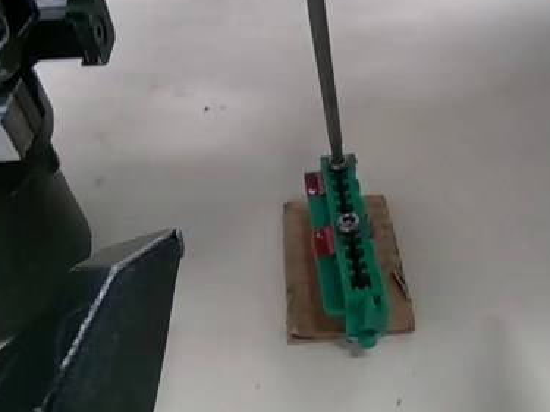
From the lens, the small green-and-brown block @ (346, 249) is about thirteen centimetres away.
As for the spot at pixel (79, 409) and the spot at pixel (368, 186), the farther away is the spot at pixel (368, 186).
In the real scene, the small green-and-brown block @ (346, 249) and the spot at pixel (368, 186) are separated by four centimetres, point to point.
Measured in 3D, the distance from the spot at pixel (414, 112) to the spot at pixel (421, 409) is ten centimetres.
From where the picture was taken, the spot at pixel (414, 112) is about eighteen centimetres away.
